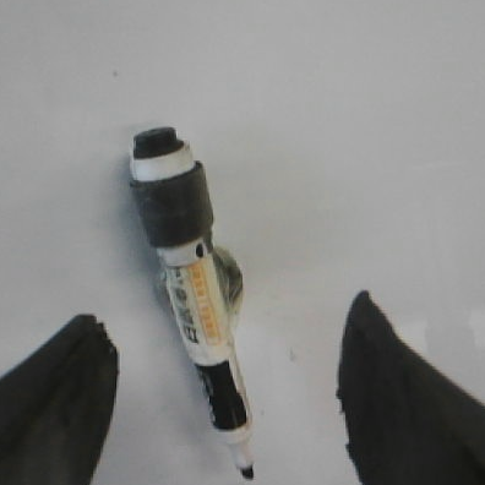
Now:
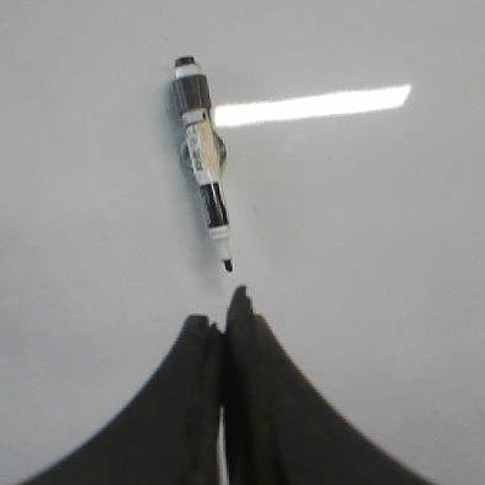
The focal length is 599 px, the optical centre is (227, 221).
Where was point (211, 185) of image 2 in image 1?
[215, 367]
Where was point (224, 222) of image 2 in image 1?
[239, 422]
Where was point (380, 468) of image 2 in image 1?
on the gripper
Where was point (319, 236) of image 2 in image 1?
hidden
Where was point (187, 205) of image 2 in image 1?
[172, 357]
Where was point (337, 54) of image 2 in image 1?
[470, 94]
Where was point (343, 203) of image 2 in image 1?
[442, 344]
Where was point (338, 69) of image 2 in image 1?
[468, 122]
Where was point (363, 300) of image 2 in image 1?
hidden
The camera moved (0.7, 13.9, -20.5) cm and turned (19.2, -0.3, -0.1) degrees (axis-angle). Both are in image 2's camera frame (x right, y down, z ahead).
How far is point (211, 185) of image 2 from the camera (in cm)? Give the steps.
In image 1: (215, 367)
Lens distortion: small
Without the rotation = (215, 367) rotated by (-19.2, 0.3, 0.1) degrees = (216, 608)
Shift in y = 608 - 185 = 423 px
Pixels from centre = 608 - 221 = 387 px
Depth = (focal length · move down - pixels from centre · move ahead) / shift = (599 · 13.9 - 387 · (-20.5)) / 423 = (8326.1 - (-7933.5)) / 423 = 16259.6 / 423 = 38.4 cm
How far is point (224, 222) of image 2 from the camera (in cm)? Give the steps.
In image 1: (239, 422)
Lens distortion: small
Without the rotation = (239, 422) rotated by (-19.2, 0.3, 0.1) degrees = (244, 685)
Shift in y = 685 - 222 = 463 px
Pixels from centre = 685 - 221 = 464 px
Depth = (focal length · move down - pixels from centre · move ahead) / shift = (599 · 13.9 - 464 · (-20.5)) / 463 = (8326.1 - (-9512)) / 463 = 17838.1 / 463 = 38.5 cm
